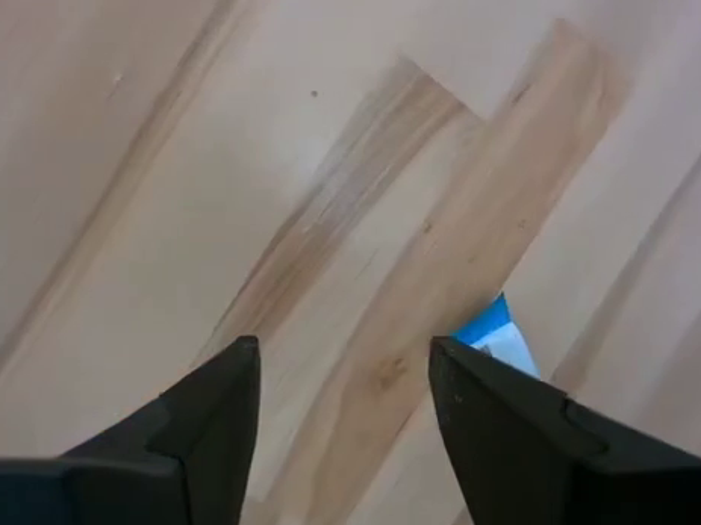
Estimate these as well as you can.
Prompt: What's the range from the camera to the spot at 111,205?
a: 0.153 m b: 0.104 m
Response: a

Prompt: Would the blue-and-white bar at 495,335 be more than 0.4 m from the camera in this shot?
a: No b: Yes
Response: a

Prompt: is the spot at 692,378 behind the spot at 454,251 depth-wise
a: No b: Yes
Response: b

